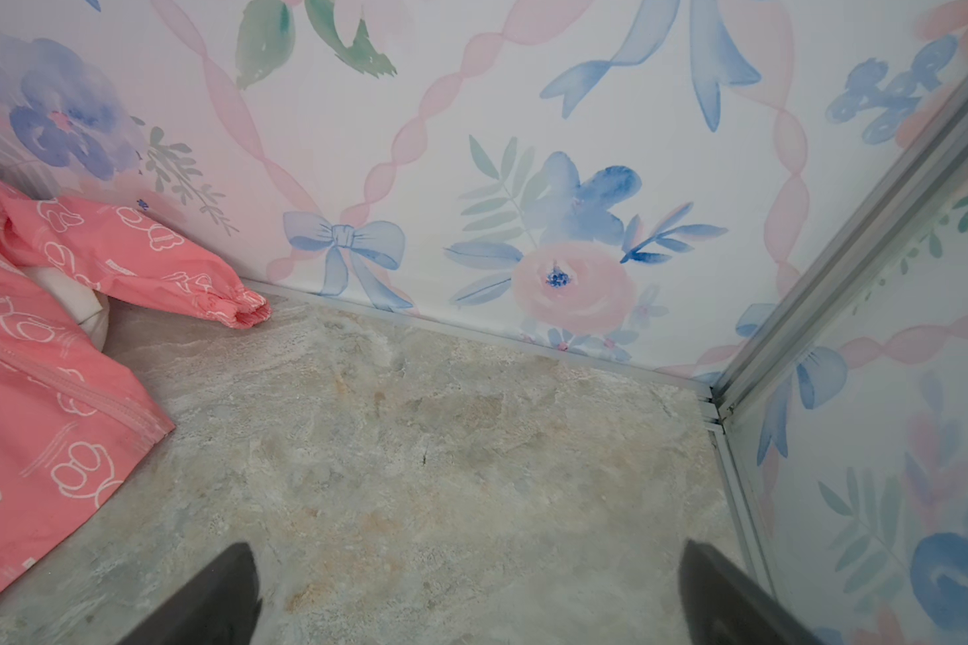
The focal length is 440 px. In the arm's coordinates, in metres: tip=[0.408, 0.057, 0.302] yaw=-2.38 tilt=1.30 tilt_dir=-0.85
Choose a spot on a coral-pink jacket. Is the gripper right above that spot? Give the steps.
Coral-pink jacket: at (11, 424)
Where the gripper would land: below the image
Gap right in the image ≈ -0.319 m
Gap up in the image ≈ 0.170 m
Image right, in the arm's axes = (cos(yaw), sin(yaw)) = (cos(-2.38), sin(-2.38)) = (-0.724, -0.690)
Image up, in the arm's axes = (-sin(yaw), cos(yaw)) = (0.690, -0.724)
Move = gap right * image right + gap up * image up = -0.319 * (-0.724, -0.690) + 0.170 * (0.690, -0.724) = (0.348, 0.097) m
Target = tip + move = (0.408, 0.057) + (0.348, 0.097) = (0.756, 0.154) m
Length of the move = sqrt(0.348^2 + 0.097^2) = 0.361 m
Lined up (within 0.02 m)? 0.361 >= 0.02, so no
